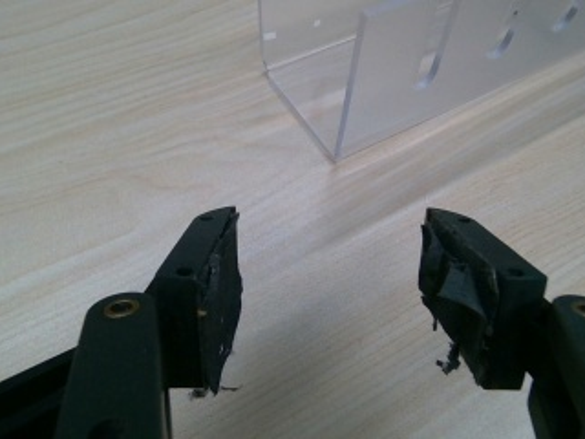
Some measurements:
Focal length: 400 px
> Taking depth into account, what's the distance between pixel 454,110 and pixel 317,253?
~0.101m
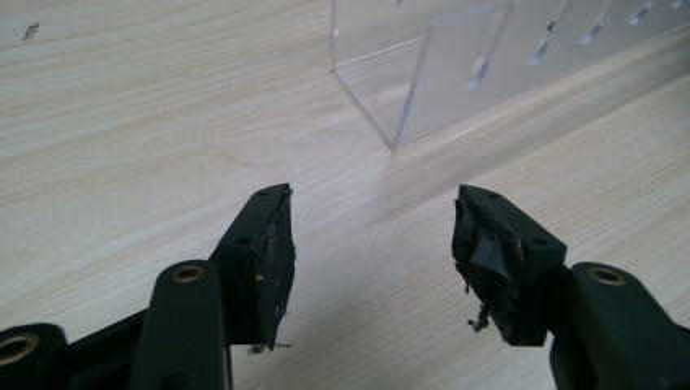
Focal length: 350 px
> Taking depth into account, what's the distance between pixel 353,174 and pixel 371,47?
~0.084m
